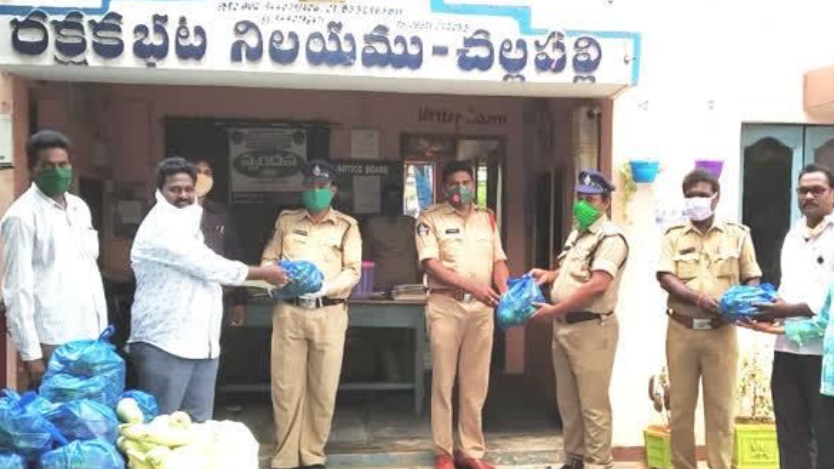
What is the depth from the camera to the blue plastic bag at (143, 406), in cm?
414.5
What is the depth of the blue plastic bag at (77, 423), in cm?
353.9
